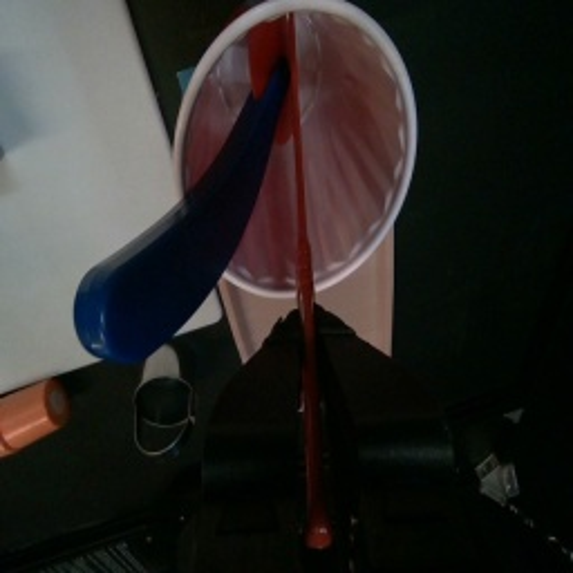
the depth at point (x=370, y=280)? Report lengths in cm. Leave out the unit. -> 34.1
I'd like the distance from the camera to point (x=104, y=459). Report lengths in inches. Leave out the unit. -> 16.2
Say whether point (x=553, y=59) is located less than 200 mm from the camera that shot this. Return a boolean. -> false
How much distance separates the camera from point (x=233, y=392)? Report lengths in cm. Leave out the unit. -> 8.4
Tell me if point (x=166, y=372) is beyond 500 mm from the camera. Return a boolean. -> false
